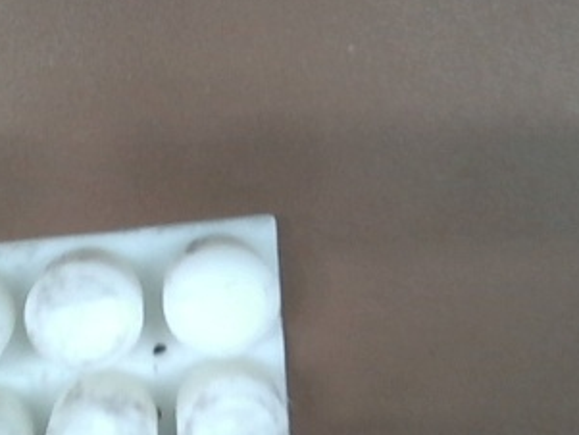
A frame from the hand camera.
> what is distance of point (501, 251) to the camera
Give it in centimetres.
20.2
> Relative to the camera, is point (458, 256) farther off than point (72, 322)?
yes
> Estimate the distance from the camera to point (233, 52). Give it in centimetres.
18.3
> How much distance separates the camera from point (197, 168)? Give it in centimetres.
18.5
> Measure point (106, 208) to point (72, 322), straight line. Give it in centimetres.
3.5
> the depth at point (420, 372)? Give it in centimetres.
20.3
> Find the depth of point (106, 208). Give it in centimetres.
18.3
> Please compute the straight-line distance between point (458, 256) and point (420, 372). Give it in centimetres.
3.3
